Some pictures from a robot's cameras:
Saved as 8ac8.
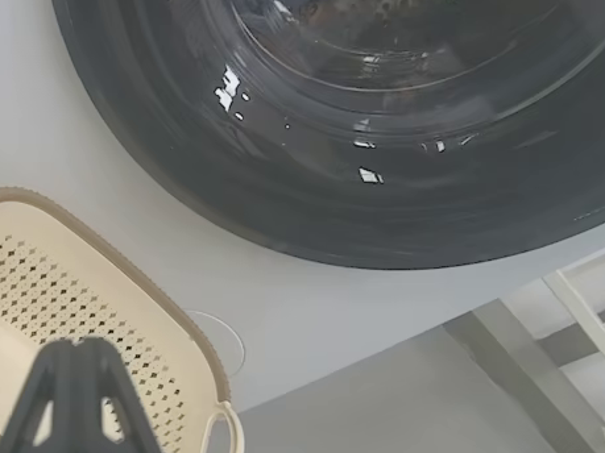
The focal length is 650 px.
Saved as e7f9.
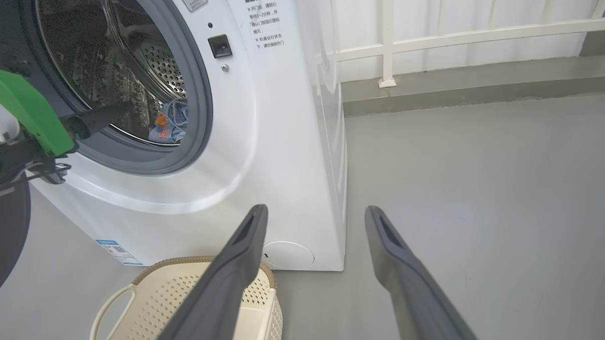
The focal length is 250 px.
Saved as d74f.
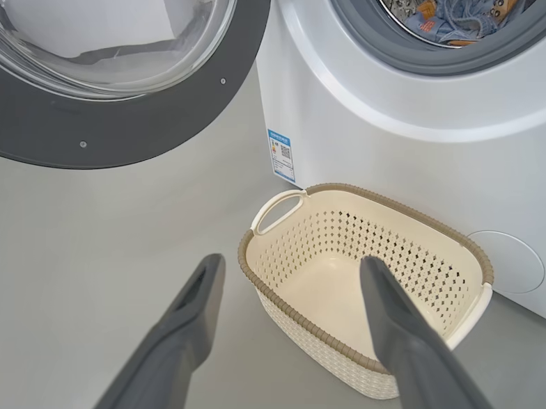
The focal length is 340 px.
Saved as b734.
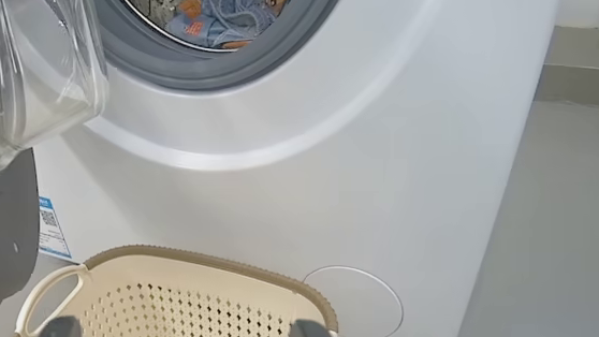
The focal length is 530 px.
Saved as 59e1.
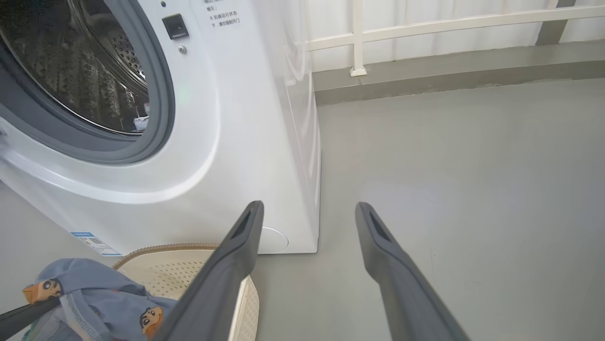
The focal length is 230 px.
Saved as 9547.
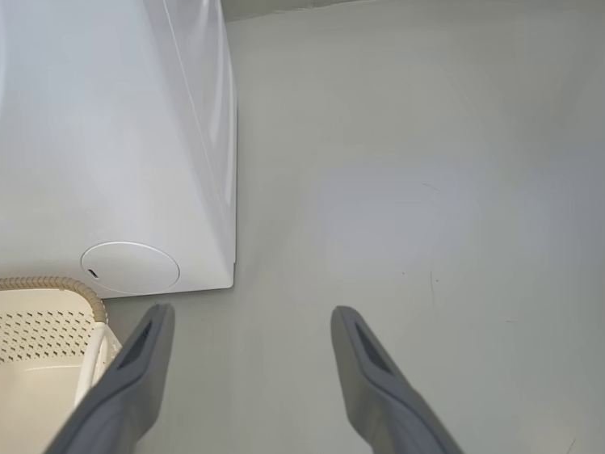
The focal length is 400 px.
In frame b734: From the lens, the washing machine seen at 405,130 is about 44 cm away.
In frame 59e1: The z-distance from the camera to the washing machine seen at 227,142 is 31 cm.
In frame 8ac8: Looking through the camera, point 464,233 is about 51 cm away.
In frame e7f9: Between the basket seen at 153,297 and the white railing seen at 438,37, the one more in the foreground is the basket.
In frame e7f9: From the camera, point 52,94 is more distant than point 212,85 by 8 cm.
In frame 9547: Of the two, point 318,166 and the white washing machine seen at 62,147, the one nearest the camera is the white washing machine seen at 62,147.
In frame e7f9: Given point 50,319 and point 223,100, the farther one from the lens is point 50,319.
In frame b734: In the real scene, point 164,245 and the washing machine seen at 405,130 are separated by 30 cm, point to point.
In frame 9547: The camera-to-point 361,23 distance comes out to 87 cm.
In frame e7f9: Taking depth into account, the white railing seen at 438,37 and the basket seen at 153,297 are 117 cm apart.
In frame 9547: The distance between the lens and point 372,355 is 9 cm.
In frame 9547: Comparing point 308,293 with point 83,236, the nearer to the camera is point 83,236.
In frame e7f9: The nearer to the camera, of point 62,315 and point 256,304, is point 256,304.
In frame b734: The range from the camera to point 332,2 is 43 cm.
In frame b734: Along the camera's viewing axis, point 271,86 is 48 cm out.
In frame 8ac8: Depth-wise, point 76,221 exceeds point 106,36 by 7 cm.
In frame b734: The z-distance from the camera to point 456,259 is 48 cm.
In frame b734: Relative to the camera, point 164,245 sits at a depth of 60 cm.
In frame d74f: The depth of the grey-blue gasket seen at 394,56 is 42 cm.
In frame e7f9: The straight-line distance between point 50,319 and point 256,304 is 52 cm.
